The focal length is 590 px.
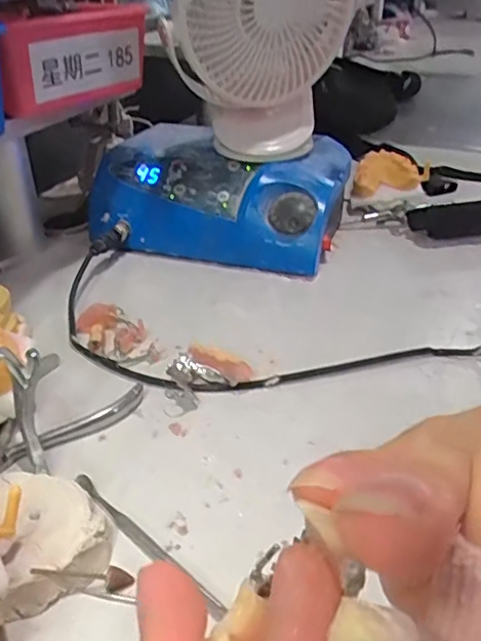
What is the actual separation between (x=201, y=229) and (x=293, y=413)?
0.772ft

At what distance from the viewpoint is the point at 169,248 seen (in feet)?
1.821

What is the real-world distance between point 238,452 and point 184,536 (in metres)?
0.063

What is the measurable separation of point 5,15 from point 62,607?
45.4cm

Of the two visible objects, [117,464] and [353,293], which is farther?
[353,293]

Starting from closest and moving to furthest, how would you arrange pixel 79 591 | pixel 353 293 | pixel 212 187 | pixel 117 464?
pixel 79 591
pixel 117 464
pixel 353 293
pixel 212 187

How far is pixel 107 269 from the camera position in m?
0.542

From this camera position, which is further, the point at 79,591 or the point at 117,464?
the point at 117,464

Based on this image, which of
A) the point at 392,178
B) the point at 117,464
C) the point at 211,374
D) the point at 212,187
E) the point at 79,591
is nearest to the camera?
the point at 79,591

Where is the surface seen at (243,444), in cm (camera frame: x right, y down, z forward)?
(0.2, 7.2, 33.9)

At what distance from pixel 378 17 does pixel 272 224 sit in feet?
6.568

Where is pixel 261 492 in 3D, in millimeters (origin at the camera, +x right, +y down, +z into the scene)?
(11, 90, 308)

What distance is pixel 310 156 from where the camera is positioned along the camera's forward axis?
562 millimetres

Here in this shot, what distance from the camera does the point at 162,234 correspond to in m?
0.552

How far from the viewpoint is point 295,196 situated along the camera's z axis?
1.712 feet

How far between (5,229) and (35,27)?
19.9 centimetres

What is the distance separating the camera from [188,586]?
11.6 centimetres

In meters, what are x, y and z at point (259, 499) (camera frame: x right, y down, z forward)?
(0.010, 0.092, 0.302)

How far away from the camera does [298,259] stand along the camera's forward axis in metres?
0.516

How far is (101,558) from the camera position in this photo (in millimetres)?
266

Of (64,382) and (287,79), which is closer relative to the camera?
(64,382)

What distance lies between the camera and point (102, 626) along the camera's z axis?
0.803 ft

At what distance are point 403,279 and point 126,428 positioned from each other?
0.289m
